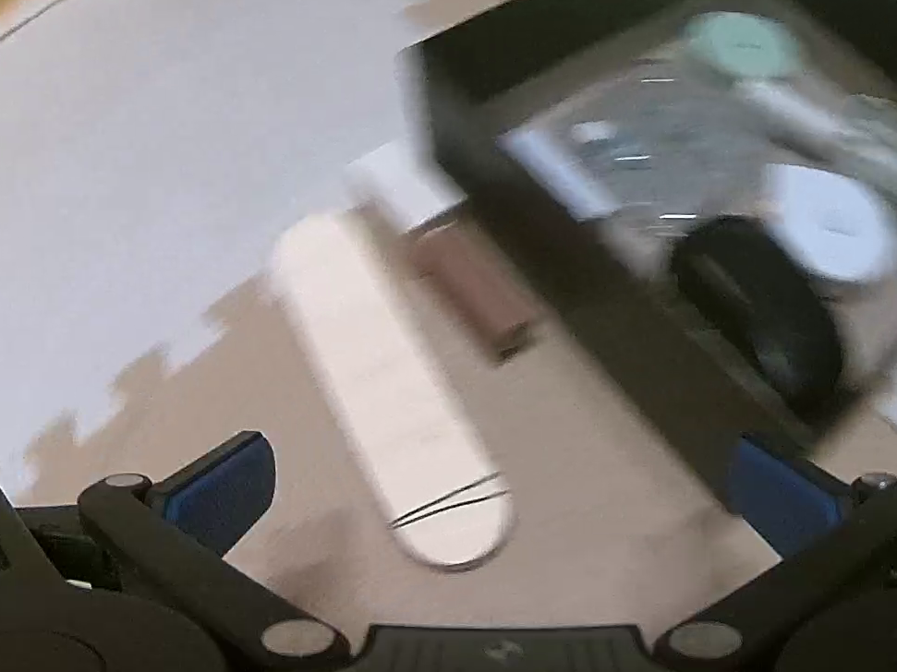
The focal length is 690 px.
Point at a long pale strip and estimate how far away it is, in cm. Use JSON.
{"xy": [439, 489], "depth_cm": 19.8}
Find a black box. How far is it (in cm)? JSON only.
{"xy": [700, 402], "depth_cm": 18.7}
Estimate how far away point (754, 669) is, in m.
0.057
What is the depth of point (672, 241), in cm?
23.4
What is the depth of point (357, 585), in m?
0.197
